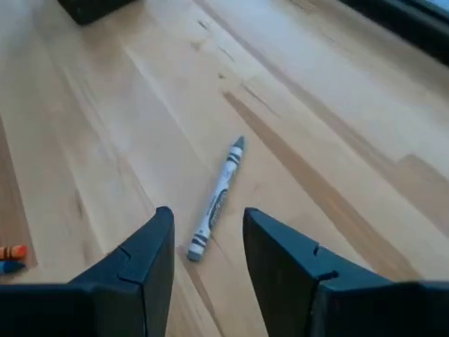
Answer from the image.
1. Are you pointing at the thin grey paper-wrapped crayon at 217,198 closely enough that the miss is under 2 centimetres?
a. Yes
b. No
b
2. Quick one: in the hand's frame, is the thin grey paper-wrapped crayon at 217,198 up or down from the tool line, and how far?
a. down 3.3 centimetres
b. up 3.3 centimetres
a
